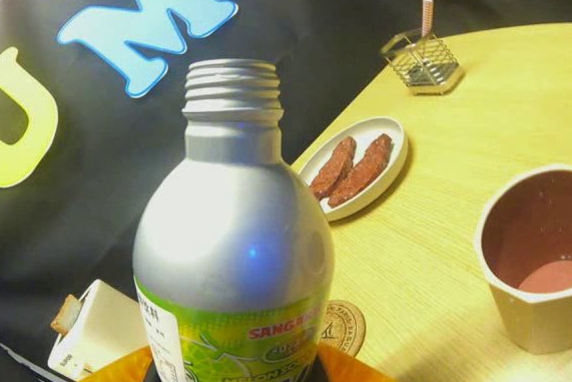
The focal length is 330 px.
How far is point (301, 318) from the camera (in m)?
0.089
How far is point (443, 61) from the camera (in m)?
0.458
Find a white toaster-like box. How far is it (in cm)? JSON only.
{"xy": [97, 331], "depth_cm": 40.8}
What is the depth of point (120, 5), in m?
0.572
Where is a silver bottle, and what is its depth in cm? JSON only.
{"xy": [232, 244], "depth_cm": 7.9}
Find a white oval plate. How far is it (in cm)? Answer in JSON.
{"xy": [357, 165], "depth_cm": 46.7}
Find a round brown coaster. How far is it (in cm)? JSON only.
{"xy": [346, 326], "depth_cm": 29.3}
